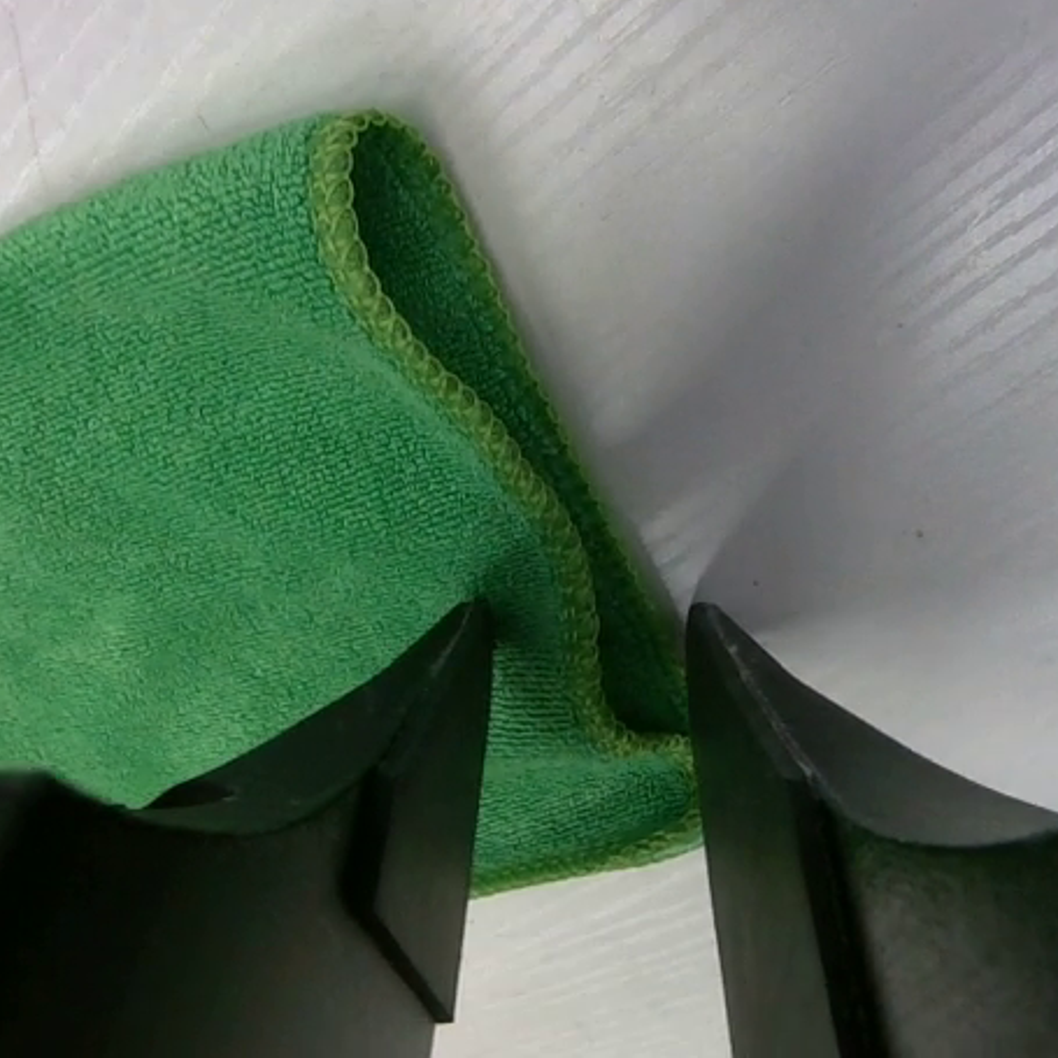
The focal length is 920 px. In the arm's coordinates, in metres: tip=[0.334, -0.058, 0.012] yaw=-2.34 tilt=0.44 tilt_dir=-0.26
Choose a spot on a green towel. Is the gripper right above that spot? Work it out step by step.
Green towel: at (182, 452)
Where the gripper would land: (586, 624)
Error right in the picture ≈ -0.065 m
Error up in the picture ≈ 0.027 m
Picture right, in the arm's axes = (cos(yaw), sin(yaw)) = (cos(-2.34), sin(-2.34)) = (-0.696, -0.718)
Picture up, in the arm's axes = (-sin(yaw), cos(yaw)) = (0.718, -0.696)
Move = error right * picture right + error up * picture up = -0.065 * (-0.696, -0.718) + 0.027 * (0.718, -0.696) = (0.065, 0.028) m
New position = tip + move = (0.334, -0.058) + (0.065, 0.028) = (0.399, -0.030) m
Distance to move = sqrt(0.065^2 + 0.028^2) = 0.071 m
Lined up (within 0.02 m)? 0.071 >= 0.02, so no
